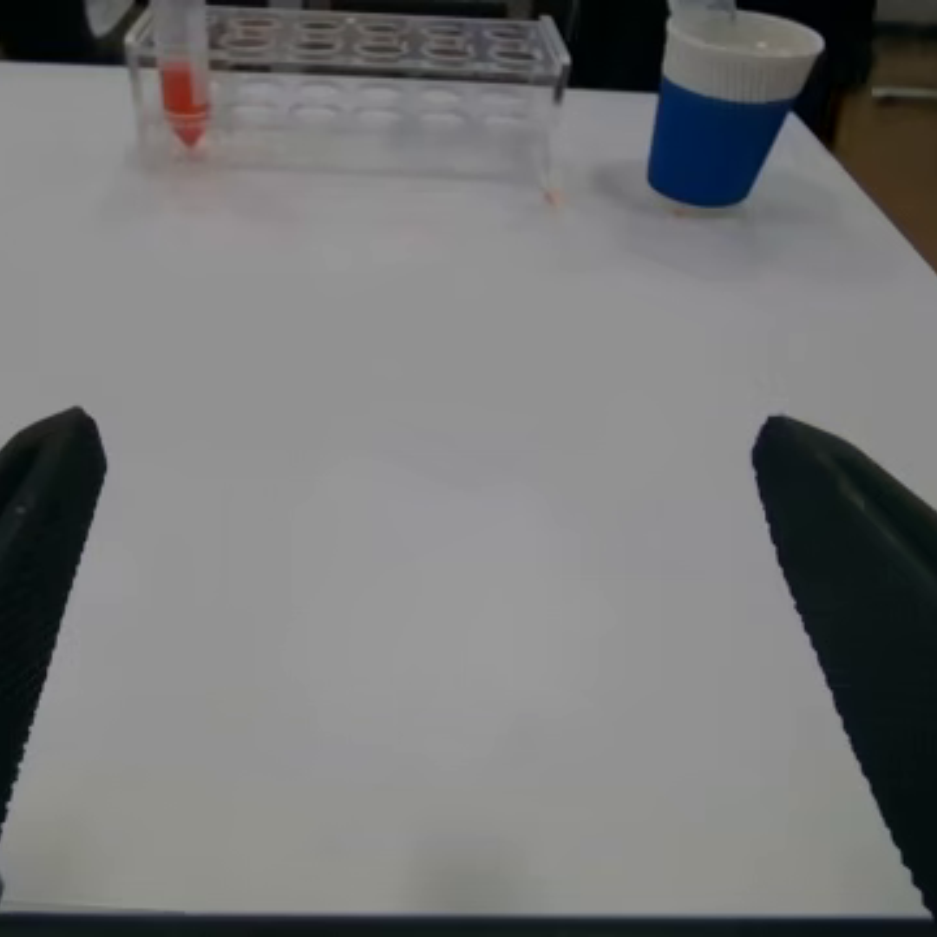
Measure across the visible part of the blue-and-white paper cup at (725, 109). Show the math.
Actual span: about 6.3 cm
Edges: (660, 100), (783, 117)
Span in pixels = sqrt((783 - 660)^2 + (117 - 100)^2) = 124 px
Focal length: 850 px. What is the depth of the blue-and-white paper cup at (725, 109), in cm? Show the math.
Depth = focal length * actual span / span in pixels = 850 * 6.3 / 124 = 43.2 cm
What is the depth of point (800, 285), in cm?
43.1
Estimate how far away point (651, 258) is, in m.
0.444
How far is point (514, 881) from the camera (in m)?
0.217
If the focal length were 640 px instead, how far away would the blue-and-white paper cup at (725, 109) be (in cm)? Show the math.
Depth = focal length * actual span / span in pixels = 640 * 6.3 / 124 = 32.5 cm
